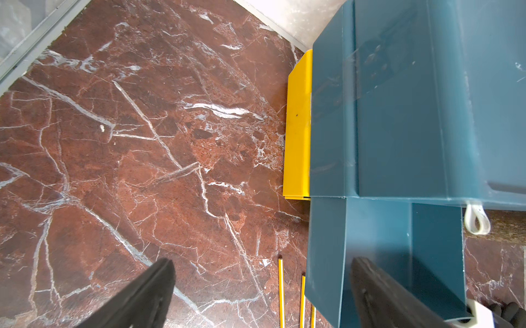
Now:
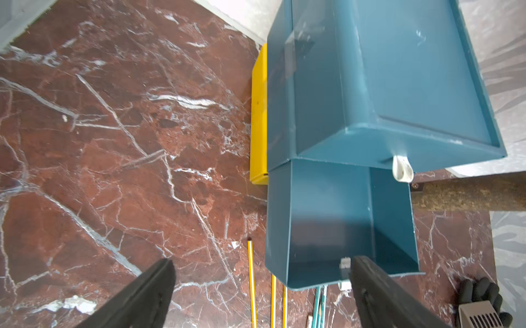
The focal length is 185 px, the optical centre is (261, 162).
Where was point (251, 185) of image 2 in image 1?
[283, 200]
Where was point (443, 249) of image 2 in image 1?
[473, 271]
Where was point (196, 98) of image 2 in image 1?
[230, 106]
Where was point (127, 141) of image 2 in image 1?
[162, 153]
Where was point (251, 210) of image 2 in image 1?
[282, 227]
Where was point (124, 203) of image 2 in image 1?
[160, 218]
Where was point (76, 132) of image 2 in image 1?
[114, 143]
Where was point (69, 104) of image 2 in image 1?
[107, 113]
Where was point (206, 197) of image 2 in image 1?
[238, 212]
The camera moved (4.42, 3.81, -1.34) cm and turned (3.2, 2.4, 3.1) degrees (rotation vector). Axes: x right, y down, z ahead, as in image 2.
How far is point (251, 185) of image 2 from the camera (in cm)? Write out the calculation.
In image 1: (283, 200)
Lens distortion: small
Without the rotation = (283, 200) rotated by (-3.2, -2.4, -3.1) degrees = (278, 210)
Shift in x = 278 - 251 = 27 px
Pixels from centre = 278 - 261 = 17 px
Depth = (focal length * move right - pixels from centre * move ahead) / shift = (185 * 4.42 - 17 * (-1.34)) / 27 = (817.7 - (-22.78)) / 27 = 840.48 / 27 = 31.1 cm
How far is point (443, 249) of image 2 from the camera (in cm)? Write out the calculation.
In image 1: (473, 271)
Lens distortion: small, but non-square pixels can throw off triangulation
Depth by eye: about 45.6 cm
